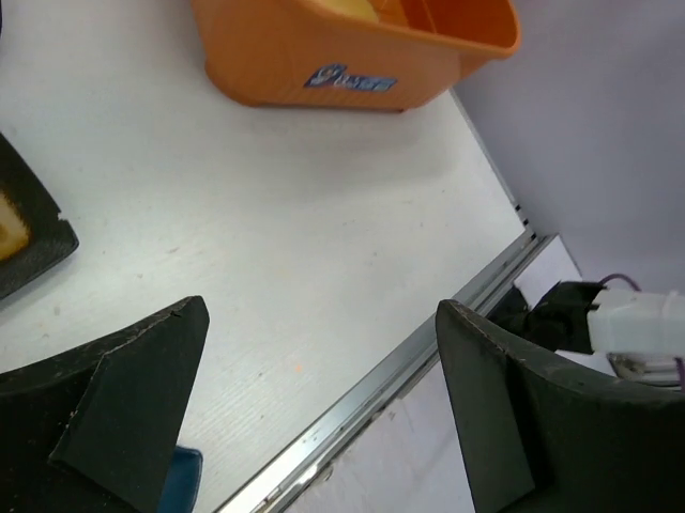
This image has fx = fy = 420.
<question>Forward distance along the tool axis, fingertips to the orange plastic bin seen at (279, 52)? A rough figure will do.</question>
<answer>30 centimeters</answer>
<question>I need to line up with the orange plastic bin. How far sideways? A rough figure will do.</question>
<answer>left 5 centimeters</answer>
